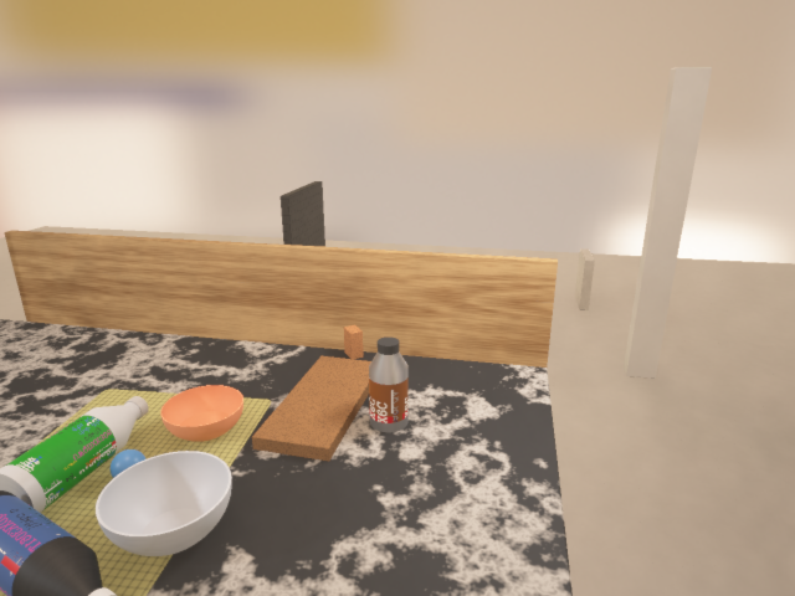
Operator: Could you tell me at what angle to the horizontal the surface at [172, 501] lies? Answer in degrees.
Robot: around 43°
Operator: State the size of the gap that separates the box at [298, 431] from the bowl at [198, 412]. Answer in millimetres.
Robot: around 34 millimeters
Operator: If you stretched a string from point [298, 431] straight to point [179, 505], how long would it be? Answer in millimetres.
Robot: around 168 millimeters
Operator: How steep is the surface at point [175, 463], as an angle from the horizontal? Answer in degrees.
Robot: around 77°
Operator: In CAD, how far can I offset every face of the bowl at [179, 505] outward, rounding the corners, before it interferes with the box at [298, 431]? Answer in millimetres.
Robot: around 92 millimeters
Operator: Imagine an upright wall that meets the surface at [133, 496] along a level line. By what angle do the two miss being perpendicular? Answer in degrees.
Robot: around 60°
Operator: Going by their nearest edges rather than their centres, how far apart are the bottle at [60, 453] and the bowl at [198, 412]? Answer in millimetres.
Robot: around 25 millimeters
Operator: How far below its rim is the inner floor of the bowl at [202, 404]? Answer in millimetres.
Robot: around 33 millimeters
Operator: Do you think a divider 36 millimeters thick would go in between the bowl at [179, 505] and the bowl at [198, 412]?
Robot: yep
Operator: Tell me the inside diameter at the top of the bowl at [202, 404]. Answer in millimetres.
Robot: around 105 millimeters
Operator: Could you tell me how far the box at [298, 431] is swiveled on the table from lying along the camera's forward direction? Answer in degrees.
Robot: around 14°
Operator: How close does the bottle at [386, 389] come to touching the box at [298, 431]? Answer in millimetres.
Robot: around 23 millimeters
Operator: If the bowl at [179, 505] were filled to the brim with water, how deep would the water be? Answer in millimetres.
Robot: around 53 millimeters
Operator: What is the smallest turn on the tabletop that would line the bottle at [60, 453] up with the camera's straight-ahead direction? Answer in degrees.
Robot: around 17°
